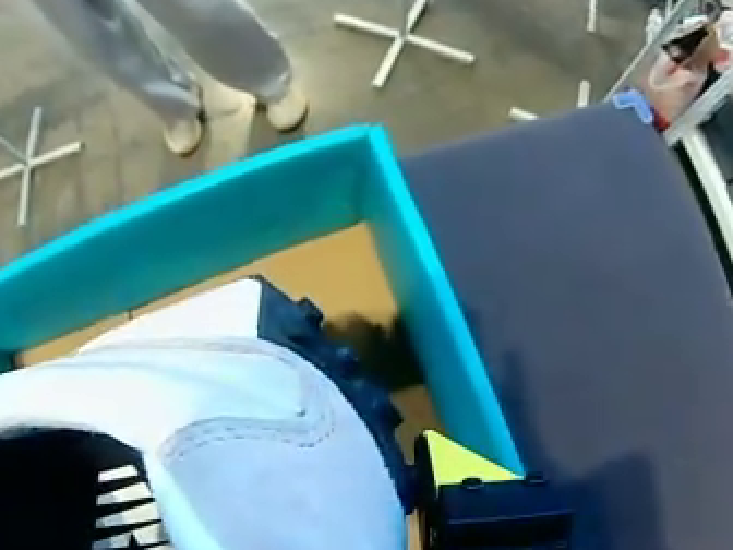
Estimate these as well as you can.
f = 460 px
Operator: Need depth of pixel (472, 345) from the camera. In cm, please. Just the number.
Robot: 21.1
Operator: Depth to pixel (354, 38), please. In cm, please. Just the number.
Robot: 135.9
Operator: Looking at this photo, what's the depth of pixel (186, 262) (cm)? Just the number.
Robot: 30.7
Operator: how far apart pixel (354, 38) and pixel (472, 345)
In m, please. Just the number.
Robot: 1.405
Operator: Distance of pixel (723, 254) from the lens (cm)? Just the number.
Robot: 113.8
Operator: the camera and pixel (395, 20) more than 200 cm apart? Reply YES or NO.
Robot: NO
